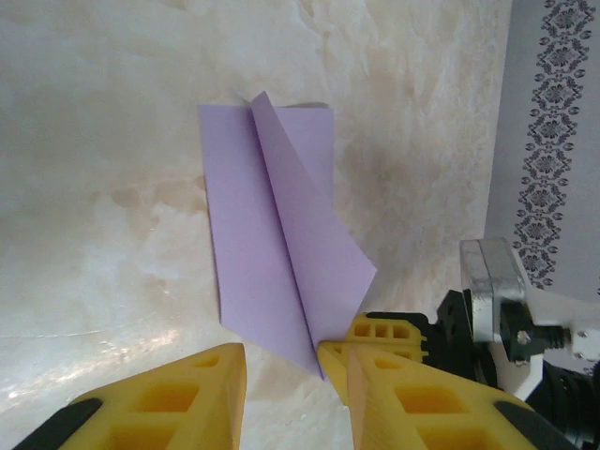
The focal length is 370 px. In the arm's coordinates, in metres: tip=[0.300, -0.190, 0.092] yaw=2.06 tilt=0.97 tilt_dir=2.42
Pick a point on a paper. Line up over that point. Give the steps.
Paper: pixel (294, 276)
Where the gripper would land: (131, 297)
Error right in the picture: about 0.098 m
Error up in the picture: about -0.014 m, ignoring height (the point only appears above the landing spot because of the viewpoint)
Picture right, in the arm's axes = (cos(yaw), sin(yaw)) = (cos(2.06), sin(2.06)) = (-0.470, 0.883)
Picture up, in the arm's axes = (-sin(yaw), cos(yaw)) = (-0.883, -0.470)
Move = error right * picture right + error up * picture up = 0.098 * (-0.470, 0.883) + (-0.014) * (-0.883, -0.470) = (-0.034, 0.093) m
New position = tip + move = (0.300, -0.190) + (-0.034, 0.093) = (0.266, -0.097) m
Distance to move = sqrt((-0.034)^2 + 0.093^2) = 0.099 m
Lined up already (within 0.02 m)? 0.099 >= 0.02, so no
